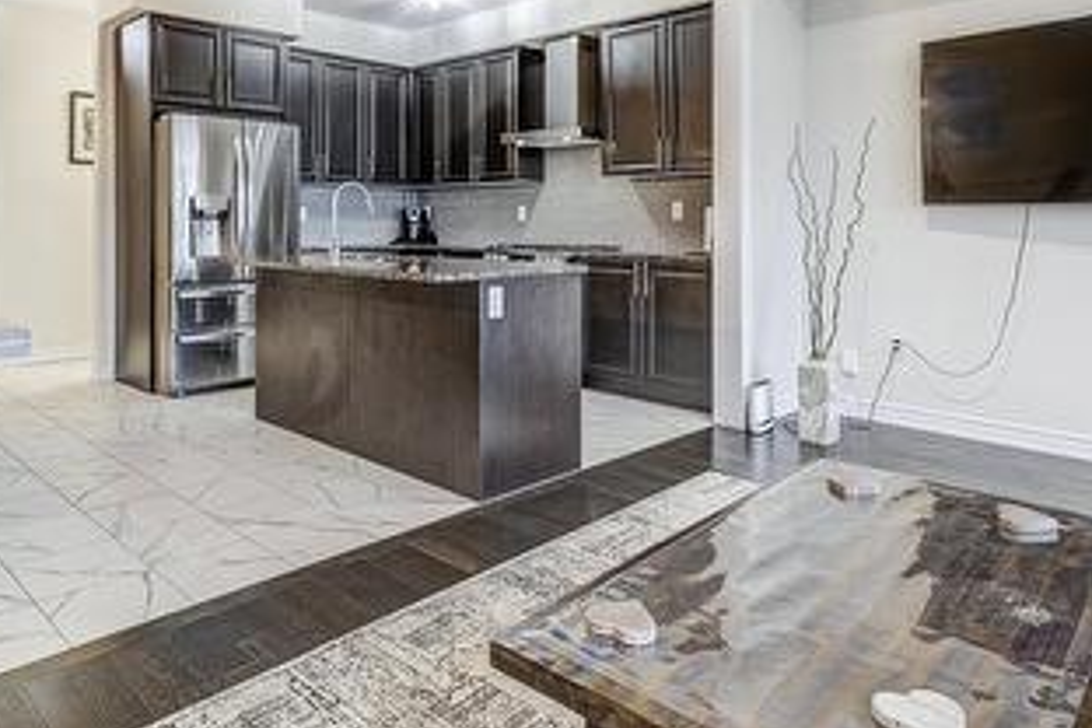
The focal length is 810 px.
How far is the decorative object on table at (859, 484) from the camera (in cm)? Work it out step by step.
Opposite edges: (827, 483), (885, 485)
Real size ~ 14.4 cm
Size in pixels = sqrt((885 - 827)**2 + (485 - 483)**2) = 58 px
Depth = focal length * real size / size in pixels = 810 * 14.4 / 58 = 201.1 cm
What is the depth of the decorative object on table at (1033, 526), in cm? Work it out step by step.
Opposite edges: (996, 516), (1061, 531)
Real size ~ 14.1 cm
Size in pixels = sqrt((1061 - 996)**2 + (531 - 516)**2) = 67 px
Depth = focal length * real size / size in pixels = 810 * 14.1 / 67 = 170.5 cm
